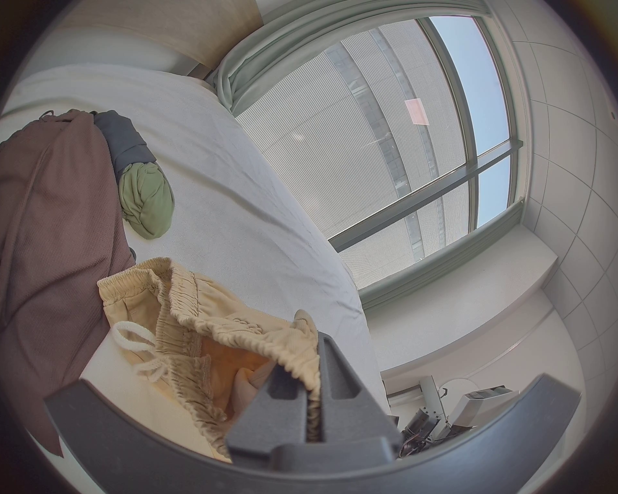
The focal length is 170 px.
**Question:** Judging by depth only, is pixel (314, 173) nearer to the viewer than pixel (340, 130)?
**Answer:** No

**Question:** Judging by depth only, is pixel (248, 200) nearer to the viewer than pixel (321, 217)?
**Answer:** Yes

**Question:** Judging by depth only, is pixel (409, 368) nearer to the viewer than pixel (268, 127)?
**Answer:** No

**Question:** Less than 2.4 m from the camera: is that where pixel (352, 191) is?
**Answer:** Yes

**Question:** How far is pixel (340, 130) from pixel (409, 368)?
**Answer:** Approximately 2.65 m

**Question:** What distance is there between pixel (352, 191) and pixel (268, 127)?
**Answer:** Approximately 0.80 m

